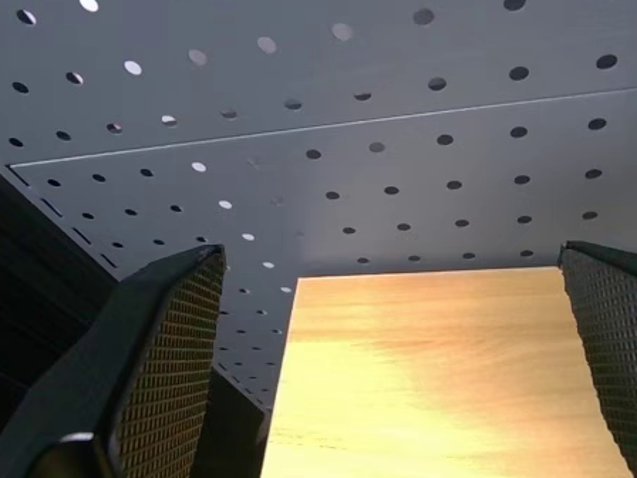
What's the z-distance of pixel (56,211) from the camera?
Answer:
approx. 29 cm
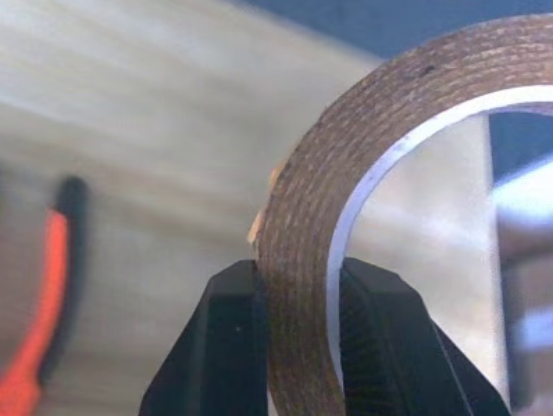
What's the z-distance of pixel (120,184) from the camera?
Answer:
approx. 23 cm
